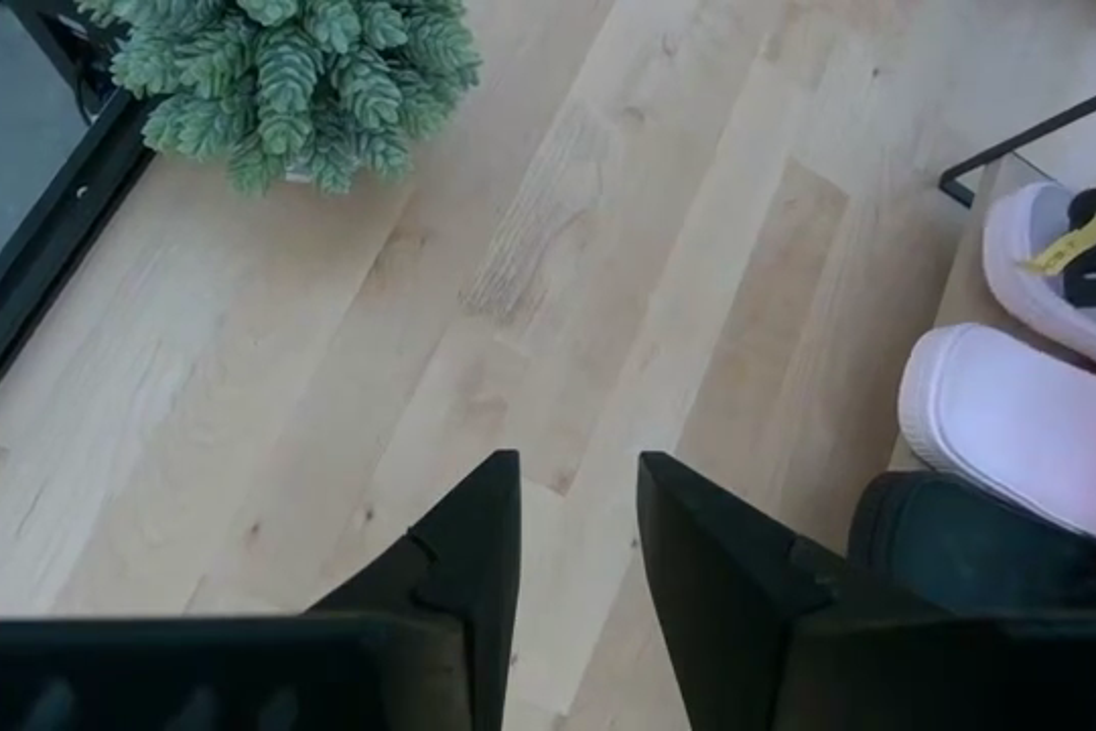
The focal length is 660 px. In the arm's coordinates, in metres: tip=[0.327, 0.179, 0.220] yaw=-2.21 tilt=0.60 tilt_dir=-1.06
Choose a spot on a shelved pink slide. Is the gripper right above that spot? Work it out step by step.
Shelved pink slide: at (1052, 433)
Going straight down, the gripper lands at: (426, 494)
Gap right in the image ≈ 0.316 m
Gap up in the image ≈ 0.031 m
Image right, in the arm's axes = (cos(yaw), sin(yaw)) = (cos(-2.21), sin(-2.21)) = (-0.597, -0.803)
Image up, in the arm's axes = (-sin(yaw), cos(yaw)) = (0.803, -0.597)
Move = gap right * image right + gap up * image up = 0.316 * (-0.597, -0.803) + 0.031 * (0.803, -0.597) = (-0.164, -0.272) m
Target = tip + move = (0.327, 0.179) + (-0.164, -0.272) = (0.163, -0.093) m
Distance to move = sqrt((-0.164)^2 + (-0.272)^2) = 0.318 m
Lined up (within 0.02 m)? 0.318 >= 0.02, so no
